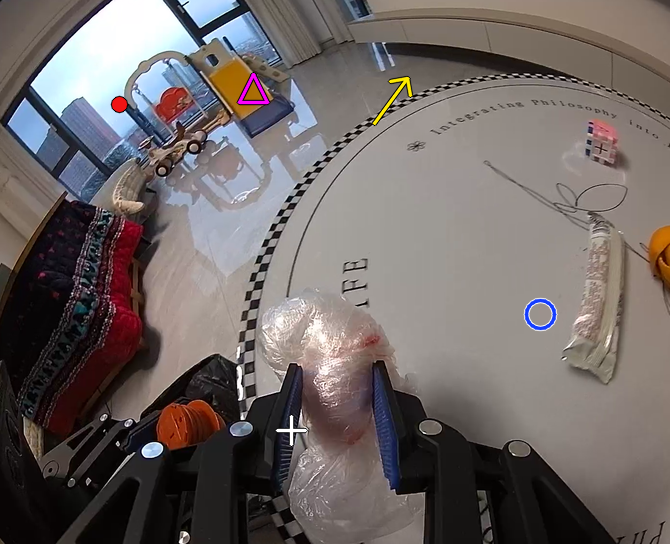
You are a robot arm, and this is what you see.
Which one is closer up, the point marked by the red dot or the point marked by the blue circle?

the point marked by the blue circle

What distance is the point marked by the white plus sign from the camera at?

about 86 millimeters

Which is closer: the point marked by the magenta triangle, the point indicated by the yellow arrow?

the point indicated by the yellow arrow

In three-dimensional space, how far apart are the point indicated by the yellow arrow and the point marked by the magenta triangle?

about 1225 millimeters

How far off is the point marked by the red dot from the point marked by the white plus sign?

about 3820 millimeters

